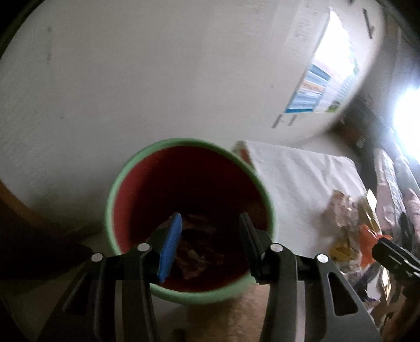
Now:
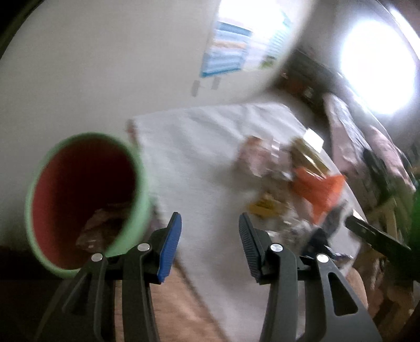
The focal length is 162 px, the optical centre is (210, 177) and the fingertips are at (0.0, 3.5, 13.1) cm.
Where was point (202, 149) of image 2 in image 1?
[301, 191]
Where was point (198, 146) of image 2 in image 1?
[299, 188]
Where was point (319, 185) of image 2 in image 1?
[373, 242]
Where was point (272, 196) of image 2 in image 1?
[350, 245]
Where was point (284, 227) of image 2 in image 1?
[348, 270]
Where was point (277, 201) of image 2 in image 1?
[353, 250]
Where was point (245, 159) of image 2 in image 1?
[333, 210]
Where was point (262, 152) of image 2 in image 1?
[342, 206]
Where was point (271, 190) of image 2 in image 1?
[350, 241]
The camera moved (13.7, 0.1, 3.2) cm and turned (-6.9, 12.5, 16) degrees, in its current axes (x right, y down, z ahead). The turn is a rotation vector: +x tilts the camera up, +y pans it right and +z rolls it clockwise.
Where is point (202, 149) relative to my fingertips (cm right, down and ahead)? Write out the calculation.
Match in image 1: (301, 191)
Lens distortion: too large to triangulate
Depth ≈ 30.5 cm
Right of the camera = (x - centre x) · depth / focal length = (202 - 210) · 30.5 / 162 = -1.5 cm
Down from the camera = (y - centre y) · depth / focal length = (149 - 177) · 30.5 / 162 = -5.3 cm
Offset = (right, down, depth) - fingertips = (-1.5, -5.3, 30.5) - (0.0, 3.5, 13.1) = (-1.5, -8.8, 17.4) cm
Is that point where the fingertips would close? no
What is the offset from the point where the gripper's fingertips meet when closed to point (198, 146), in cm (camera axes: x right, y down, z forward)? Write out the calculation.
Match in image 1: (299, 188)
Lens distortion: too large to triangulate
Depth ≈ 30.7 cm
Right of the camera = (x - centre x) · depth / focal length = (198 - 210) · 30.7 / 162 = -2.3 cm
Down from the camera = (y - centre y) · depth / focal length = (146 - 177) · 30.7 / 162 = -5.9 cm
Offset = (right, down, depth) - fingertips = (-2.3, -5.9, 30.7) - (0.0, 3.5, 13.1) = (-2.3, -9.4, 17.6) cm
Is that point where the fingertips would close? no
